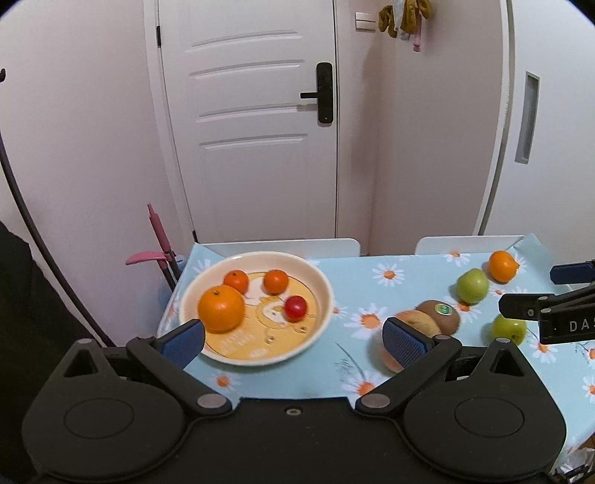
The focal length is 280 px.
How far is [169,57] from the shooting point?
893 millimetres

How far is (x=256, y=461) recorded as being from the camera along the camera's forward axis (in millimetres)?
42

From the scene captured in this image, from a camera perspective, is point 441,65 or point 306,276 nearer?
point 306,276

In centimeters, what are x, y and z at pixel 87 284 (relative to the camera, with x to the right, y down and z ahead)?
(-63.1, 8.0, 67.2)

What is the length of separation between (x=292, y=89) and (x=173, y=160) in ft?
2.120

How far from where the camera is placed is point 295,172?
1.256 meters

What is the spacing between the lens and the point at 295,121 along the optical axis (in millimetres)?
1109

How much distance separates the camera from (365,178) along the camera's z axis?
4.176ft

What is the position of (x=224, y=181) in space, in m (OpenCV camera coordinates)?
(-0.337, -0.368, 1.278)

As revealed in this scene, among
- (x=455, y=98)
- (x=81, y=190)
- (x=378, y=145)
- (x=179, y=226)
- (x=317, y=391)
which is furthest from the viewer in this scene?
(x=179, y=226)

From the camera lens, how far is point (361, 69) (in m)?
0.957

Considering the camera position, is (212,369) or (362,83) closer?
(212,369)

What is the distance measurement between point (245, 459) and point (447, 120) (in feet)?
2.444

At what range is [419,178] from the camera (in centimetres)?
78.4

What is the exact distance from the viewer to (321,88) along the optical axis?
1005 mm

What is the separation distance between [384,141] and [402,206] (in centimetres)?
32.5

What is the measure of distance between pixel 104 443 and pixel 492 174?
0.626 metres

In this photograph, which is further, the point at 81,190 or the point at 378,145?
the point at 378,145

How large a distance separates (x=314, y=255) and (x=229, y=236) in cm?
108.8

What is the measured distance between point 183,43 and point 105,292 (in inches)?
41.51

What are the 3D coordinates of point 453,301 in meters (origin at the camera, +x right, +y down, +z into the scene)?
(0.241, 0.066, 0.368)

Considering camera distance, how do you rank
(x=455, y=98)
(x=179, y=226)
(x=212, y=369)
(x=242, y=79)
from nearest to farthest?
(x=212, y=369) < (x=455, y=98) < (x=242, y=79) < (x=179, y=226)

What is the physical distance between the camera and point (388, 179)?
1097 millimetres
